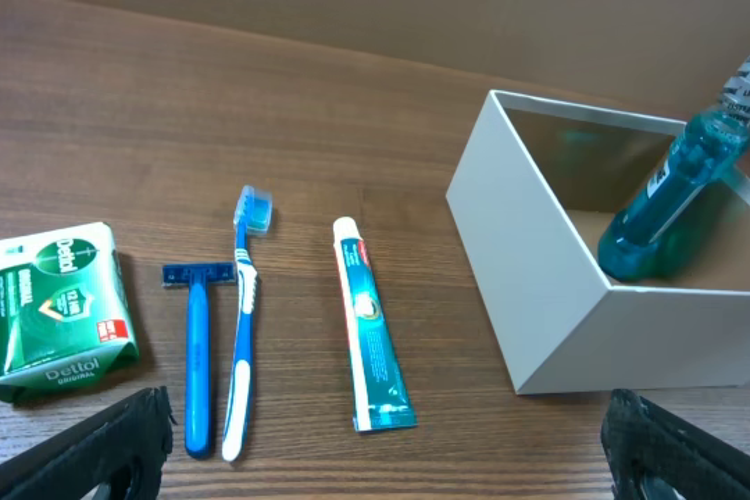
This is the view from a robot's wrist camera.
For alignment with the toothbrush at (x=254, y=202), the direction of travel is left.
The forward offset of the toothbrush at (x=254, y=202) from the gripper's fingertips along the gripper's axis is 9 inches.
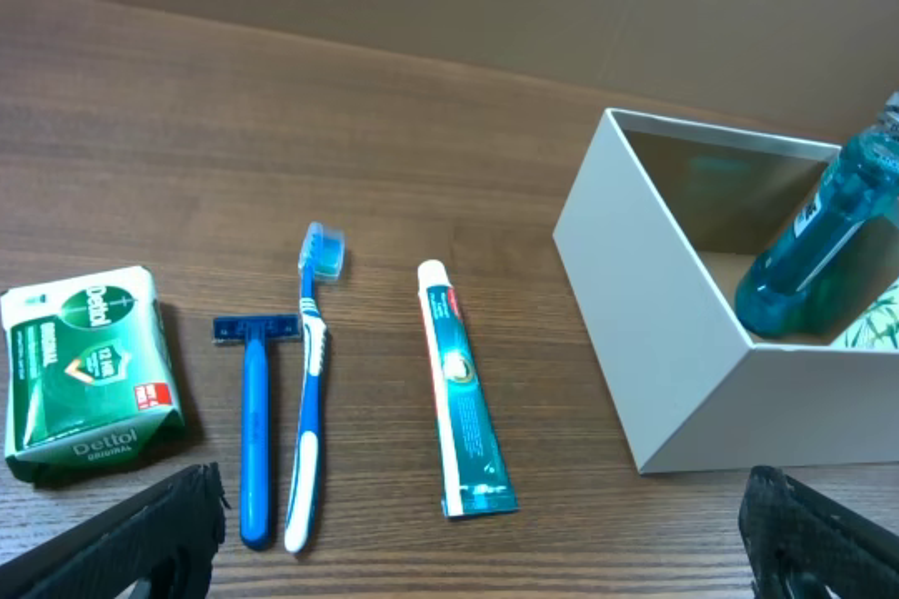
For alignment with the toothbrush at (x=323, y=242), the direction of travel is left.
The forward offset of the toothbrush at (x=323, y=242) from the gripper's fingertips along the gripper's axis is 9 inches.
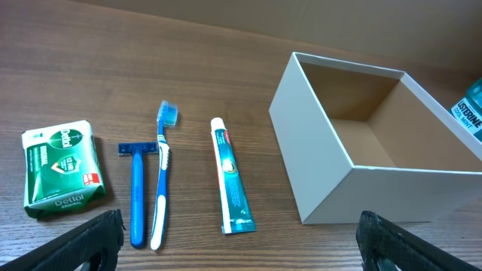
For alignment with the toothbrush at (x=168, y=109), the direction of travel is left.
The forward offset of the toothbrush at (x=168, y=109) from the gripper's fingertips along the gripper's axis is 9 inches.
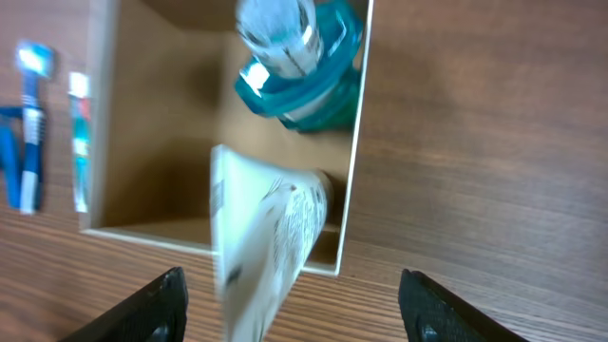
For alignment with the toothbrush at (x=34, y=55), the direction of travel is left.
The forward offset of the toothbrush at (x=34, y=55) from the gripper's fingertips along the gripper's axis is 11 inches.
